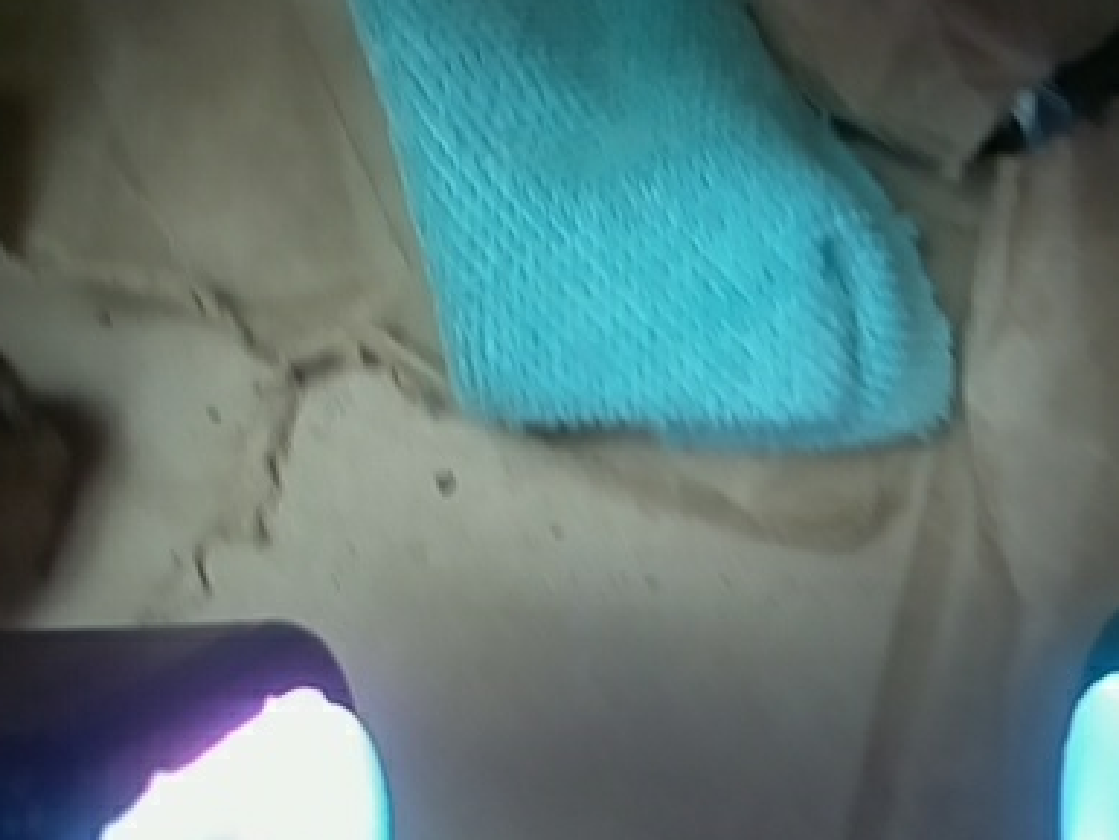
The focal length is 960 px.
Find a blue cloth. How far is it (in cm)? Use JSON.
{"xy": [661, 251], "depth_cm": 10.9}
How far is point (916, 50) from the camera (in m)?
0.134
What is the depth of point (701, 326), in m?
0.108
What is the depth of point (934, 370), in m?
0.127
